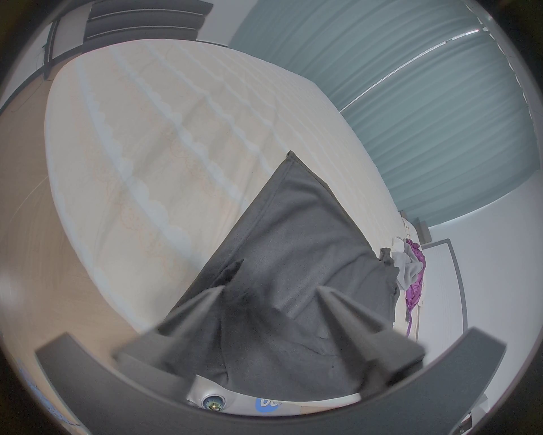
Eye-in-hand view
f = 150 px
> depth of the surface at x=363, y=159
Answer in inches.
28.8 in
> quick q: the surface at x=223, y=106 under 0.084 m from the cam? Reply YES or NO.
NO
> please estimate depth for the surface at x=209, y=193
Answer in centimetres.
14.4 cm
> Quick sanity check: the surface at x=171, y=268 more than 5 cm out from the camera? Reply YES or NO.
YES
